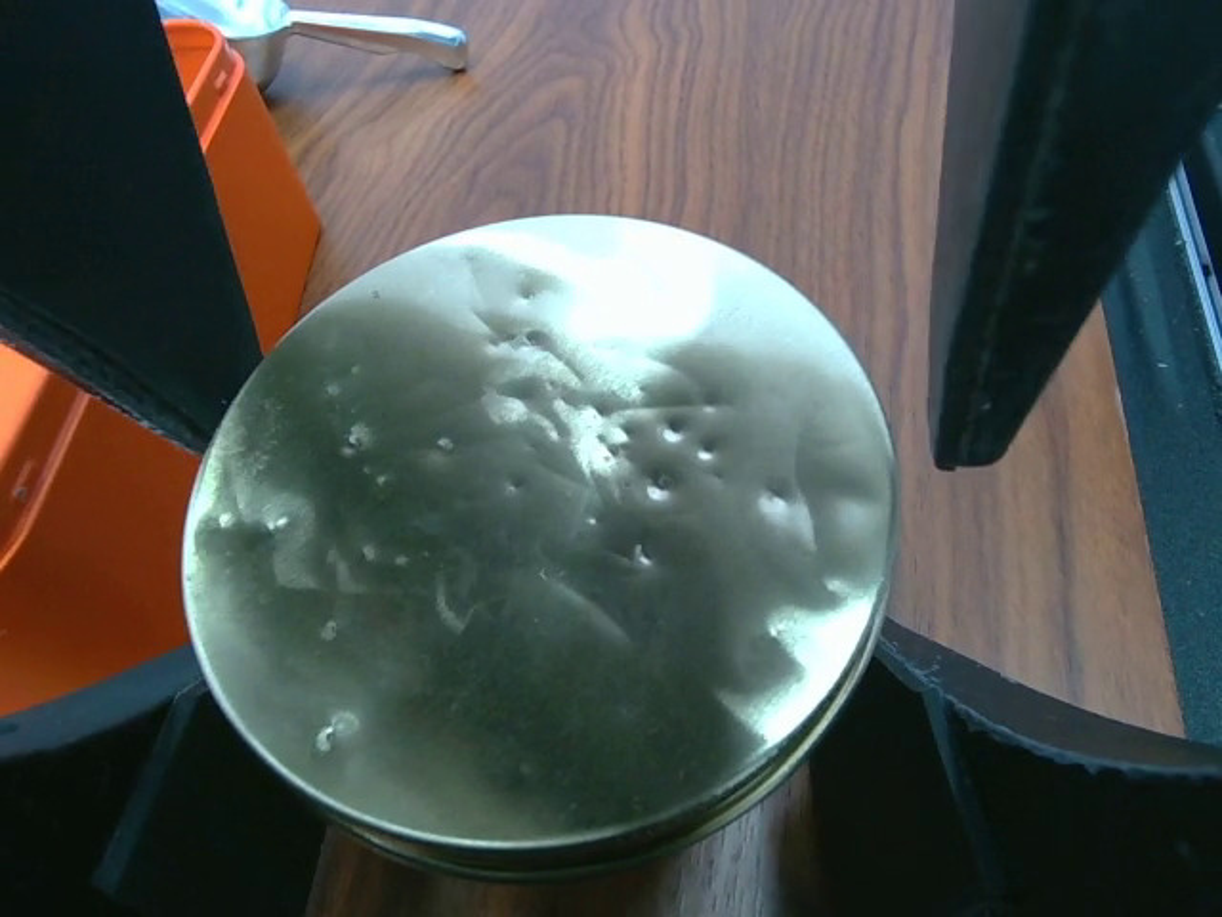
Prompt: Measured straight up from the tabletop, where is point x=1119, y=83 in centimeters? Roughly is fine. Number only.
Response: 12

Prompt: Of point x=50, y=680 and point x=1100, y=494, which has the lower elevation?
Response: point x=1100, y=494

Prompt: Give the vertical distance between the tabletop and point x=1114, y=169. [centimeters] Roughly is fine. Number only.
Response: 12

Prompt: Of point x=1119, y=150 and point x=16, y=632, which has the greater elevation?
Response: point x=1119, y=150

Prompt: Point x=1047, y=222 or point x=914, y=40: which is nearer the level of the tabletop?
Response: point x=914, y=40

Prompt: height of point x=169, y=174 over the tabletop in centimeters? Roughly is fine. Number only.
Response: 10

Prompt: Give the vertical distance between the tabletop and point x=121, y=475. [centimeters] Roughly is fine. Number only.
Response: 4

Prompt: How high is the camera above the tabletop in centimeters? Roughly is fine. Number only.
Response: 14

